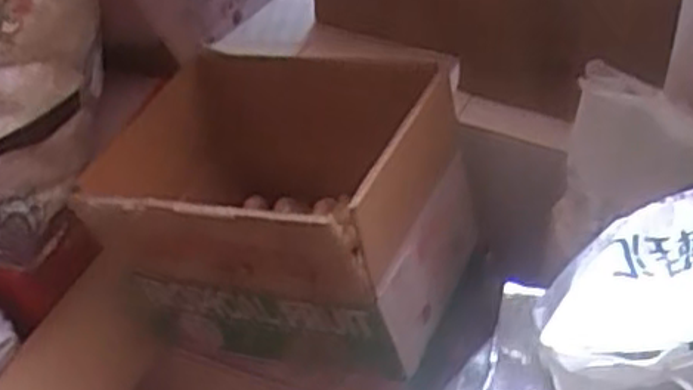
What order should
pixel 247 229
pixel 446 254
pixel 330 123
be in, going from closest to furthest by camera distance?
pixel 247 229 < pixel 446 254 < pixel 330 123

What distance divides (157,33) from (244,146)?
266mm

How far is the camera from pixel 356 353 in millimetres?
1005

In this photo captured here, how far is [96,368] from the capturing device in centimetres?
116.1

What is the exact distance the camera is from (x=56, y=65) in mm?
1138

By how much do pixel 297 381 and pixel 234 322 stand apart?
4.02 inches

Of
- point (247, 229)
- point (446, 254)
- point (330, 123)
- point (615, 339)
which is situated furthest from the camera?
point (330, 123)

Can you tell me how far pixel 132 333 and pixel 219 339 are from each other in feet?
0.37

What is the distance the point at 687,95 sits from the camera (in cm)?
97.1

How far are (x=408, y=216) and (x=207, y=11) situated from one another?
0.48m

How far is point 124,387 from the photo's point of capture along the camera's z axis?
116.6cm

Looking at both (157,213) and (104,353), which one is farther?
(104,353)

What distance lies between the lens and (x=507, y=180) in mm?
1195

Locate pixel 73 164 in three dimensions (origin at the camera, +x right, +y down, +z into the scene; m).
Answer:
(-0.323, -0.035, 1.144)

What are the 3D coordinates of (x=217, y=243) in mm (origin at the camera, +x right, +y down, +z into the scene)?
(-130, 49, 963)

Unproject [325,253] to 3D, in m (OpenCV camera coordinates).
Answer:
(-0.019, 0.055, 0.883)

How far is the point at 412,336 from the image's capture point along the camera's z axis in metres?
0.99

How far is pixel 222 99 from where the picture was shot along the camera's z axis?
4.031 ft

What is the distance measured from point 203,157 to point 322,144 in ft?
0.50

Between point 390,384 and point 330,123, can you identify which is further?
point 330,123

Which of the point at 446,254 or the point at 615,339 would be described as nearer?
the point at 615,339

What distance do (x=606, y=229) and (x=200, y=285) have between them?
17.62 inches

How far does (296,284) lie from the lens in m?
0.95
